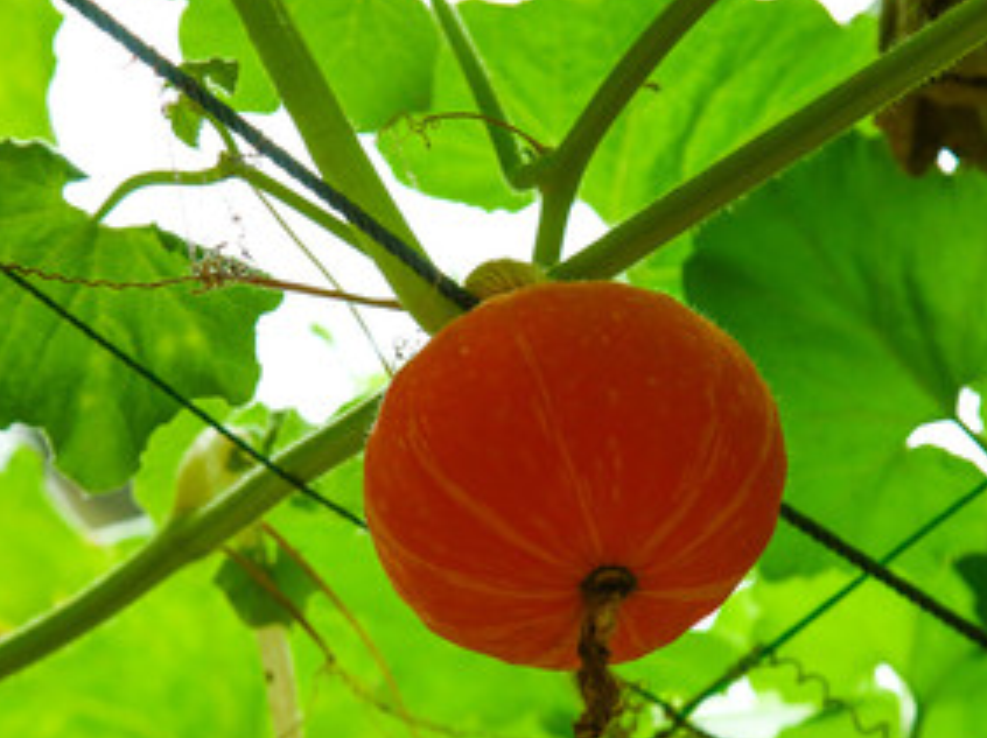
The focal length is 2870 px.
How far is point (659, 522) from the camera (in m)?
0.886
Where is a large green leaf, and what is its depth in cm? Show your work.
Location: (656, 120)
Edges: (383, 134), (873, 40)
Apparent size = sqrt((873 - 383)^2 + (134 - 40)^2) = 499 px
Real size ≈ 21.4 cm
Distance = focal length * real size / apparent size = 2870 * 21.4 / 499 = 123.1 cm
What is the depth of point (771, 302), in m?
1.210
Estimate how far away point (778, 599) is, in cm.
145.3
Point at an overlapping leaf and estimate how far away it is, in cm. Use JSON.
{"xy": [911, 327], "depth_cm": 121.8}
